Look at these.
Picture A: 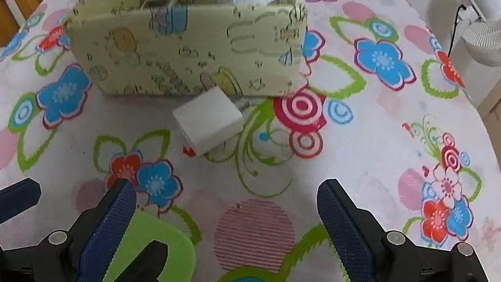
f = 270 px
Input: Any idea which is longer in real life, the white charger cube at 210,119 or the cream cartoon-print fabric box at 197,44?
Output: the cream cartoon-print fabric box
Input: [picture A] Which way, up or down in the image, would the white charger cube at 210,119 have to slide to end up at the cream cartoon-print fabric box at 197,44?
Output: up
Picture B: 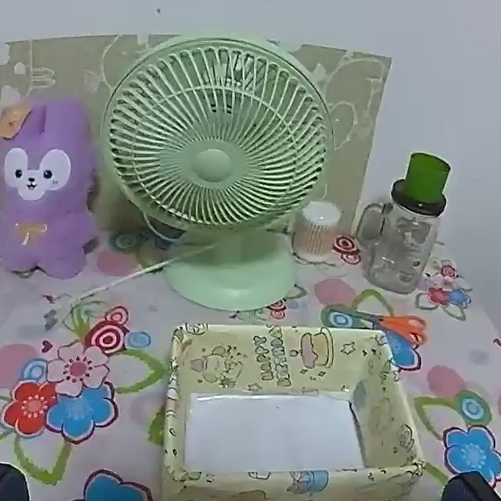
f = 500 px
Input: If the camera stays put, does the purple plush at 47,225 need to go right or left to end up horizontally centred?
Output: right
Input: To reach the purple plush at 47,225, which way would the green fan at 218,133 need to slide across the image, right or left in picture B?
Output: left
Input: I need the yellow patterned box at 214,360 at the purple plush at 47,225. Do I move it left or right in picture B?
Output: left
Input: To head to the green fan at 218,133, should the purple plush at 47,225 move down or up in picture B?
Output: up
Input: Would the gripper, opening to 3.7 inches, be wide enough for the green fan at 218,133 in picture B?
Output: no
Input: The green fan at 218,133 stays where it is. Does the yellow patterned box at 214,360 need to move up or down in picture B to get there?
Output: up
